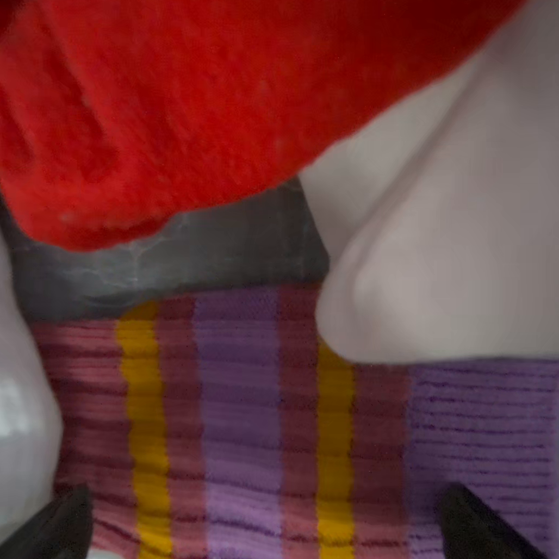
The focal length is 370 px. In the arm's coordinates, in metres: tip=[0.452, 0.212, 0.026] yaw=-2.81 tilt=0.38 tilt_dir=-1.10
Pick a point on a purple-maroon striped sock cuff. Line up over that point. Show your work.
Purple-maroon striped sock cuff: at (303, 435)
Where the gripper would land: (264, 499)
Offset right in the picture ≈ 0.010 m
Offset up in the picture ≈ 0.018 m
Picture right, in the arm's axes = (cos(yaw), sin(yaw)) = (cos(-2.81), sin(-2.81)) = (-0.946, -0.326)
Picture up, in the arm's axes = (-sin(yaw), cos(yaw)) = (0.326, -0.946)
Move = offset right × picture right + offset up × picture up = 0.010 × (-0.946, -0.326) + 0.018 × (0.326, -0.946) = (-0.004, -0.020) m
New position = tip + move = (0.452, 0.212) + (-0.004, -0.020) = (0.448, 0.192) m
Distance to move = √((-0.004)² + (-0.020)²) = 0.02040 m
Lined up before the move (within 0.02 m)? 0.02040 ≥ 0.02, so no
